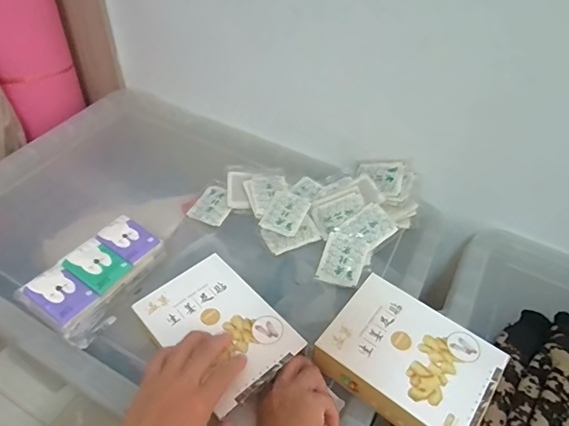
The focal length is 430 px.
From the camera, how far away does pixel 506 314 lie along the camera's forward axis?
0.573 metres

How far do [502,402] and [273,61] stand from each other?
0.771 meters

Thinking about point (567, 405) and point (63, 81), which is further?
point (63, 81)

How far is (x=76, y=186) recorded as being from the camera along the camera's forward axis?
776 mm

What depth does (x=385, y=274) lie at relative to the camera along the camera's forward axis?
617mm

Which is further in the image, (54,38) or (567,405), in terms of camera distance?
(54,38)

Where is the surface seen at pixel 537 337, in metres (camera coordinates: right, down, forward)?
(0.302, 0.149, 0.510)

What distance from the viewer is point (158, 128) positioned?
2.708 ft

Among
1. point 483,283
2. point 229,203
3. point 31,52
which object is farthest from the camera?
point 31,52

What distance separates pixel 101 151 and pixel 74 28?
24.7cm

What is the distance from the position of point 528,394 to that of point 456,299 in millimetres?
143

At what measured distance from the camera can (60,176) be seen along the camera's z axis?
2.488 ft

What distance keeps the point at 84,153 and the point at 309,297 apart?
49.9 centimetres

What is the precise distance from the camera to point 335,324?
1.575ft

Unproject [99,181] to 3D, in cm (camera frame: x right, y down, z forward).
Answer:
(-34.2, -5.9, 79.2)

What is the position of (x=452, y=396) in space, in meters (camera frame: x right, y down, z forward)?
(0.167, 0.183, 0.425)

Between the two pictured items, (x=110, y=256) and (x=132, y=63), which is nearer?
(x=110, y=256)

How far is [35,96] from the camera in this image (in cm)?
83.2

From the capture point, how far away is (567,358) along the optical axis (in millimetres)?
475

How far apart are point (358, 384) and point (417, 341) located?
79 mm

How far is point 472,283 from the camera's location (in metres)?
0.598

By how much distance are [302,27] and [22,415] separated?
3.154 feet

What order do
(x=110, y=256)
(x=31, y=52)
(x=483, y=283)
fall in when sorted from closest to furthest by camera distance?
(x=110, y=256)
(x=483, y=283)
(x=31, y=52)
